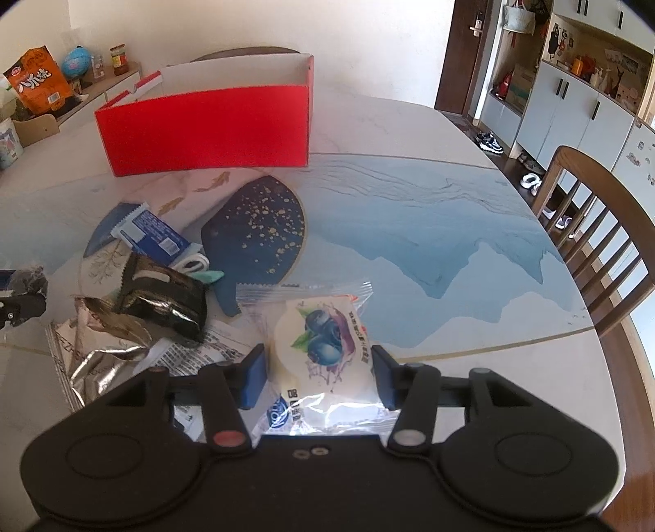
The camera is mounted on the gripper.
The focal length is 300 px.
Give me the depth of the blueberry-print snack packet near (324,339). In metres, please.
Approximately 0.129 m.
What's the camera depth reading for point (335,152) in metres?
The depth is 0.384 m.
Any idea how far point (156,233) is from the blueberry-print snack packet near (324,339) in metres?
Just about 0.206 m.
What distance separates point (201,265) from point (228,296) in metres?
approx 0.036 m
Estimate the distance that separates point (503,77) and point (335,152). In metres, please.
Best guess: 2.764 m.
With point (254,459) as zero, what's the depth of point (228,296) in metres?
Roughly 0.181 m.
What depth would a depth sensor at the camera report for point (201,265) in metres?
Estimated at 0.238 m.
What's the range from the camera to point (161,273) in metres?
Point (161,273) sits about 0.188 m away.
